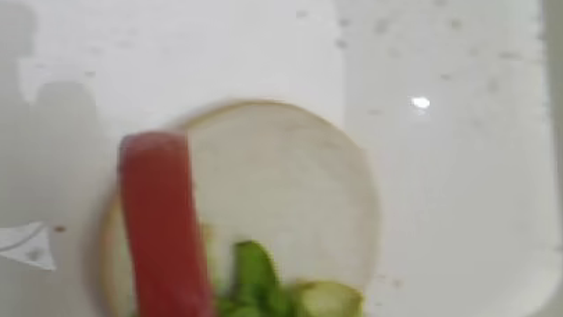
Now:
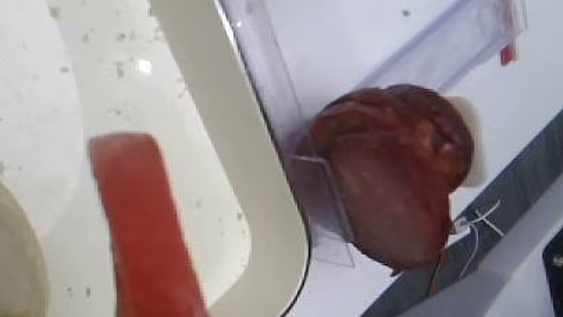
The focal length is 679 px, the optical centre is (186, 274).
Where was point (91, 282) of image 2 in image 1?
[403, 275]
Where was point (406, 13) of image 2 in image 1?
out of view
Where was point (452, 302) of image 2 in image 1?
out of view
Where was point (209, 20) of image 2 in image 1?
out of view
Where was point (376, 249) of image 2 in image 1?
out of view
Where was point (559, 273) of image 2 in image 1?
out of view
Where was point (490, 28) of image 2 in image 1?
out of view
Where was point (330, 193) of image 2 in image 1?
out of view
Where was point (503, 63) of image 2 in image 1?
out of view
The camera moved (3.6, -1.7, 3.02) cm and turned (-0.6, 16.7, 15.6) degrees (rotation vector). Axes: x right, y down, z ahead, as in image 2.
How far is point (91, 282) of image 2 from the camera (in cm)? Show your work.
Match in image 1: (403, 275)
Lens distortion: small
Corrected for the turn = (403, 275) rotated by (0.6, -16.7, -15.6) degrees = (192, 238)
Shift in x = 192 - 91 = 101 px
Pixels from centre = 192 - 186 = 6 px
Depth = (focal length * move right - pixels from centre * move ahead) / shift = (679 * 3.6 - 6 * 3.02) / 101 = (2444.4 - 18.12) / 101 = 2426.28 / 101 = 24.0 cm
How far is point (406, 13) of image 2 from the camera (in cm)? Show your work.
Match in image 1: out of view, so can't triangulate
Depth ≈ 30.7 cm
